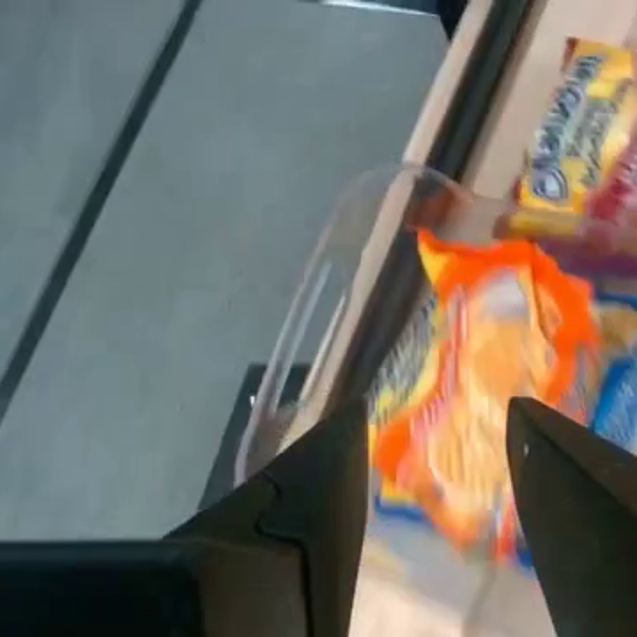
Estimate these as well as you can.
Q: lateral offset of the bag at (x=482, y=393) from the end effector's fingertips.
Right 2.5 centimeters
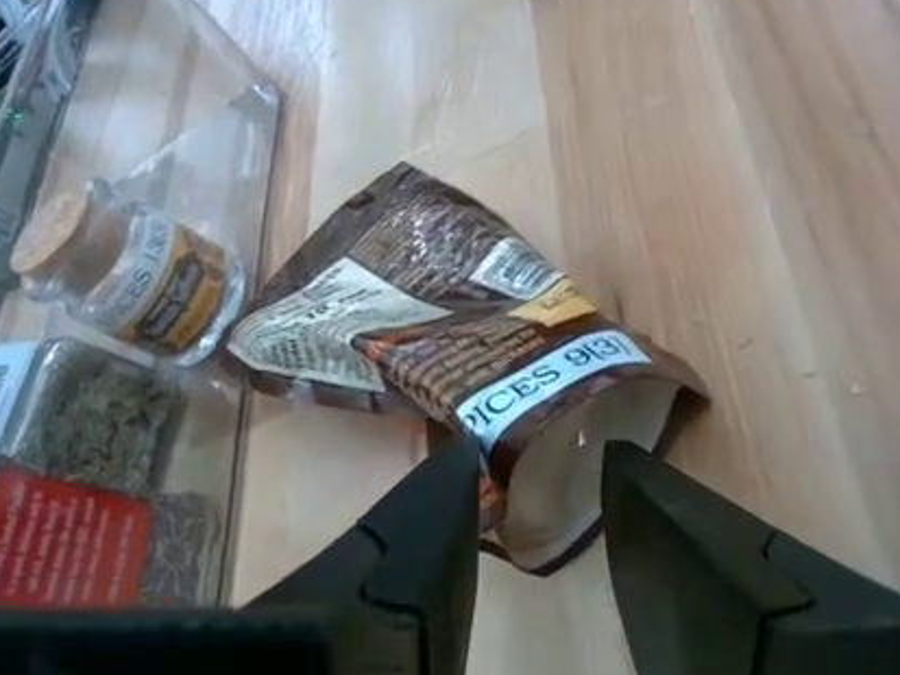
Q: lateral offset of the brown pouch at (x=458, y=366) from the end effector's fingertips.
Left 1.4 centimeters
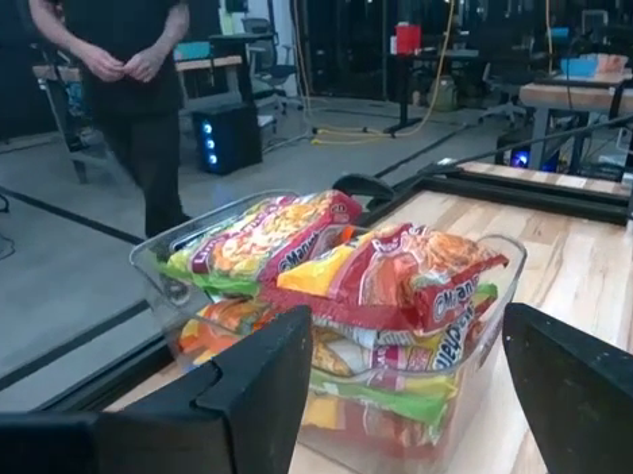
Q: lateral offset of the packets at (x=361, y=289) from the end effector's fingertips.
Left 1.9 centimeters
